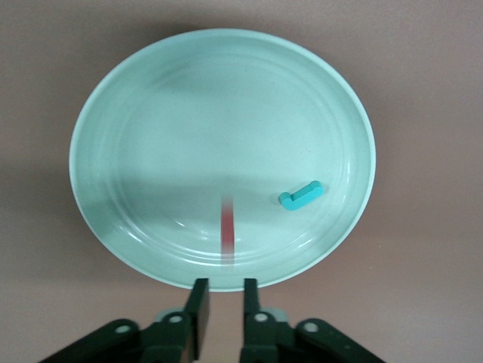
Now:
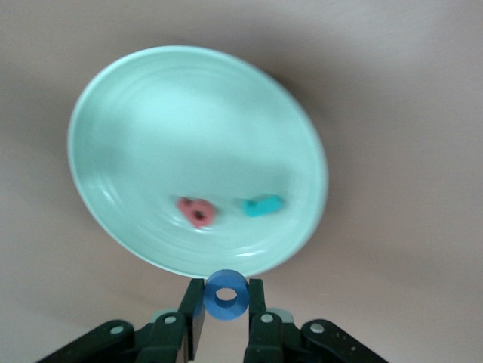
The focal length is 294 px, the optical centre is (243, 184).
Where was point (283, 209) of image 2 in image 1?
[327, 193]
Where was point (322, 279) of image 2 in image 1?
[369, 255]
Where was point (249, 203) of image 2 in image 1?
[288, 196]
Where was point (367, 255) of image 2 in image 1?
[414, 219]
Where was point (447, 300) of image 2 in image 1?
out of view
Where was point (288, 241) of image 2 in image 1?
[340, 227]
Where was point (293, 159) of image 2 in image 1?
[335, 136]
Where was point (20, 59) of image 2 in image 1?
out of view
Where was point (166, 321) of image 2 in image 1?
on the gripper
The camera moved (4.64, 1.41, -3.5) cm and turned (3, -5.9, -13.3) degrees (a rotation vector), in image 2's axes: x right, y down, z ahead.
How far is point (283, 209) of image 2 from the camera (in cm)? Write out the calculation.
Same point in image 1: (327, 193)
Lens distortion: small
Corrected for the turn = (327, 193) rotated by (-3, 5.9, 13.3) degrees = (355, 232)
Disparity in x = 355 - 283 = 72 px
Pixels from centre = 355 - 243 = 112 px
Depth = (focal length * move right - pixels from centre * move ahead) / disparity = (294 * 4.64 - 112 * (-3.5)) / 72 = (1364.16 - (-392)) / 72 = 1756.16 / 72 = 24.4 cm
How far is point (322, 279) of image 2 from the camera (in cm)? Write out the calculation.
Same point in image 1: (369, 255)
Lens distortion: small
Corrected for the turn = (369, 255) rotated by (-3, 5.9, 13.3) degrees = (386, 308)
Disparity in x = 386 - 322 = 64 px
Pixels from centre = 386 - 243 = 143 px
Depth = (focal length * move right - pixels from centre * move ahead) / disparity = (294 * 4.64 - 143 * (-3.5)) / 64 = (1364.16 - (-500.5)) / 64 = 1864.66 / 64 = 29.1 cm
